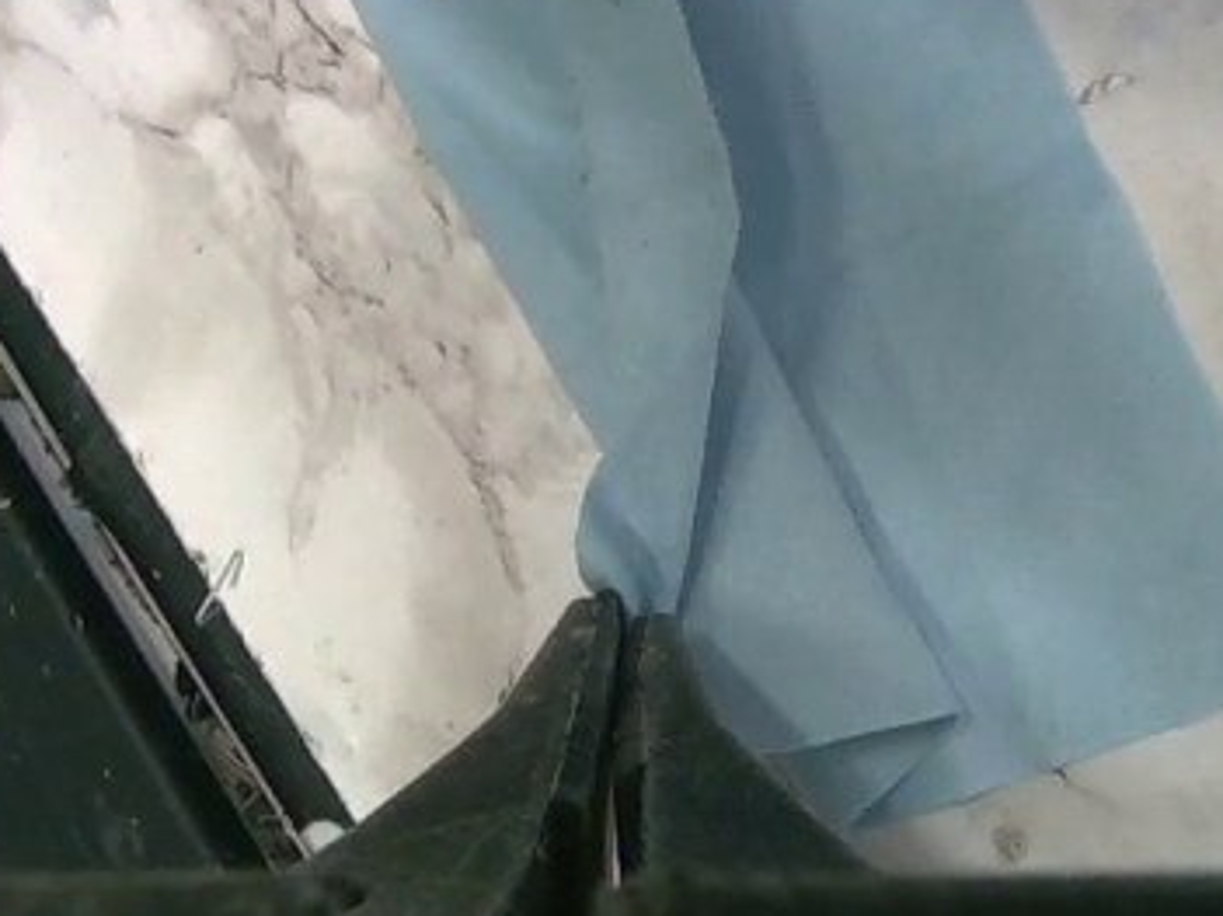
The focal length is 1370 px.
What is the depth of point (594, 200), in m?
0.160
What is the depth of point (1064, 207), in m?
0.153
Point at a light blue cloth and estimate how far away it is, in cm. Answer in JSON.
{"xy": [702, 26], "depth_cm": 17.1}
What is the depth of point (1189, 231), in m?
0.148
